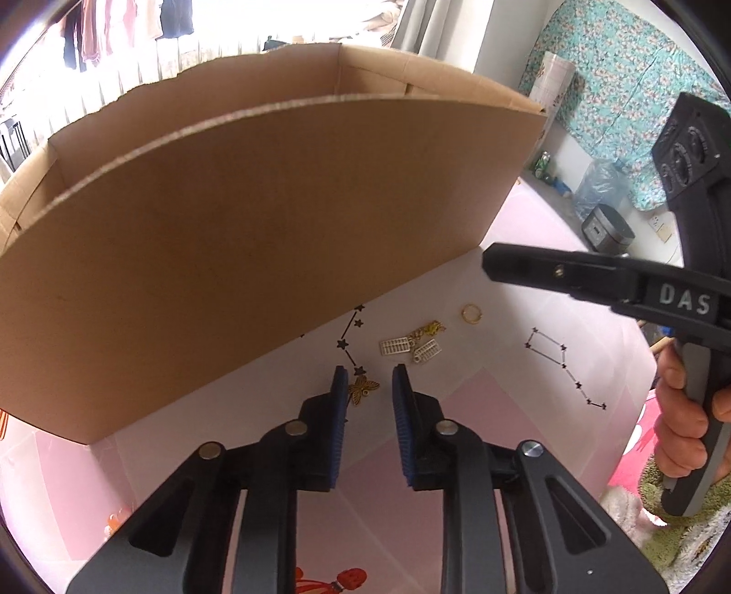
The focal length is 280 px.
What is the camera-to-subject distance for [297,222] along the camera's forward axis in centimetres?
7.9

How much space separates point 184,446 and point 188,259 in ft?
0.327

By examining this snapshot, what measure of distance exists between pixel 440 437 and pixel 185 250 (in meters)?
0.085

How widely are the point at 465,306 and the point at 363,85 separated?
0.222 metres

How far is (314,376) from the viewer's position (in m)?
0.136

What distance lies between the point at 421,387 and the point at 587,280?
10.4 cm

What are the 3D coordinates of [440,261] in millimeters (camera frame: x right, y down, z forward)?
(50, -31, 180)

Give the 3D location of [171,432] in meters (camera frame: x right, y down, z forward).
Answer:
(-0.098, 0.063, 0.107)

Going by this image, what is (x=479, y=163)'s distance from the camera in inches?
4.25

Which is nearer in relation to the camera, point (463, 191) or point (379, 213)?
point (379, 213)

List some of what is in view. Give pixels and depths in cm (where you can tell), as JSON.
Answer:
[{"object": "gold butterfly charm", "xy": [363, 389], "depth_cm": 13.5}, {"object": "cardboard box", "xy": [229, 229], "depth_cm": 6.5}, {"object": "gold ring", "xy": [472, 314]}, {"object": "worktop", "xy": [503, 366], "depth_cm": 15.0}]

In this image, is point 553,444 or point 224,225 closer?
point 224,225

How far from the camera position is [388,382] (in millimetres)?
138

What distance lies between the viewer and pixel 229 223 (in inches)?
2.51

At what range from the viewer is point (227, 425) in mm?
115

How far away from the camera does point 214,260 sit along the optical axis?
0.230 ft

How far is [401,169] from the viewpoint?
0.085m

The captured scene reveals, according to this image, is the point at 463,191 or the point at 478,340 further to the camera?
the point at 478,340
